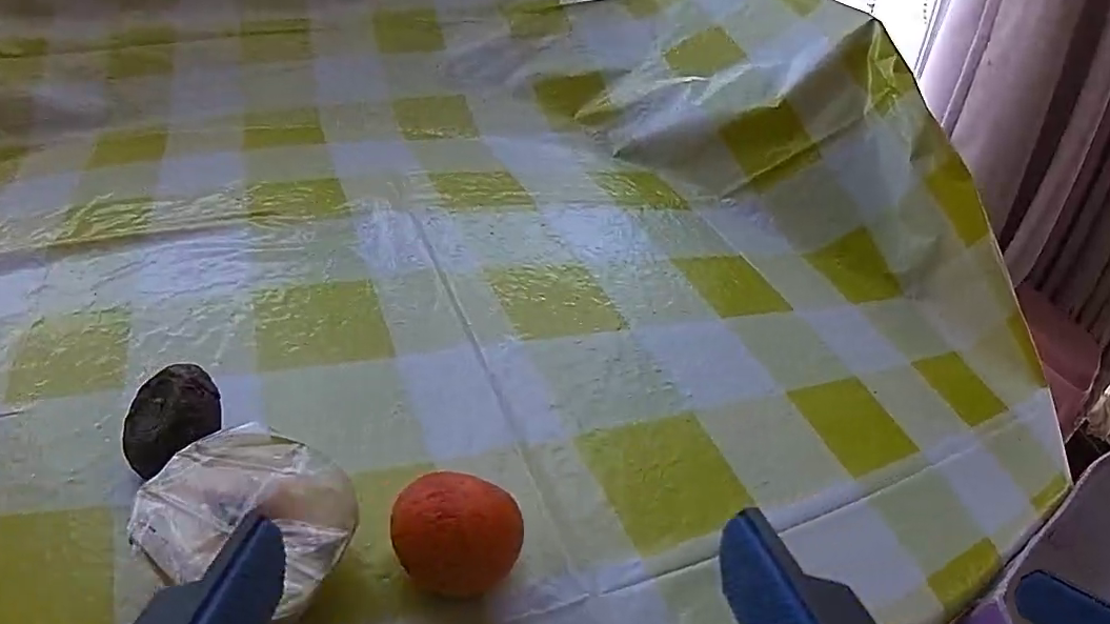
1. Can I get the width of the small orange fruit at pixel x=457, y=531 in cm?
~3.8 centimeters
2. How far off is the yellow-green checked plastic cloth from whoever took this picture in cm?
~37.9 centimeters
3. Give an estimate of the distance between the yellow-green checked plastic cloth at pixel x=609, y=227 and the dark small fruit at pixel x=177, y=407. In cm, please.
~27.1 centimeters
